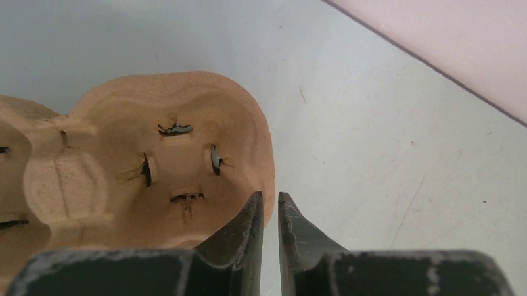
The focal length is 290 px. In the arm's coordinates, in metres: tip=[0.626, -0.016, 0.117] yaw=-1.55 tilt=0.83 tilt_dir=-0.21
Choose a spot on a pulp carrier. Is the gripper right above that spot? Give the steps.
Pulp carrier: pixel (154, 135)
Going straight down, the gripper lands at: (243, 176)
Offset right in the image ≈ -0.063 m
Offset up in the image ≈ 0.032 m
Image right, in the arm's axes = (cos(yaw), sin(yaw)) = (cos(-1.55), sin(-1.55)) = (0.021, -1.000)
Image up, in the arm's axes = (-sin(yaw), cos(yaw)) = (1.000, 0.021)
Move = offset right × image right + offset up × image up = -0.063 × (0.021, -1.000) + 0.032 × (1.000, 0.021) = (0.031, 0.064) m
New position = tip + move = (0.626, -0.016) + (0.031, 0.064) = (0.657, 0.048) m
Length of the move = √(0.031² + 0.064²) = 0.071 m
Lined up (within 0.02 m)? 0.071 ≥ 0.02, so no
